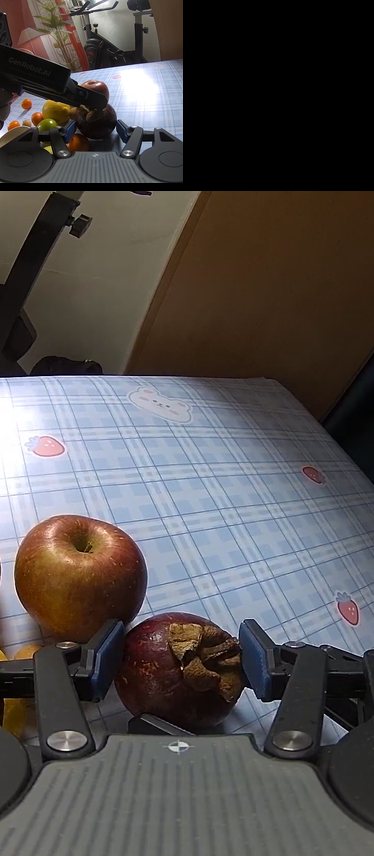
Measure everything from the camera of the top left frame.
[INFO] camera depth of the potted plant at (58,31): 92.4 centimetres
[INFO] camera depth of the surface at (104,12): 105.9 centimetres
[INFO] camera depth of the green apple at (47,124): 16.5 centimetres
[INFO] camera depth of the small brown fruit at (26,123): 22.0 centimetres
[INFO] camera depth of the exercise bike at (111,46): 97.0 centimetres
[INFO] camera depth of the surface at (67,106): 20.8 centimetres
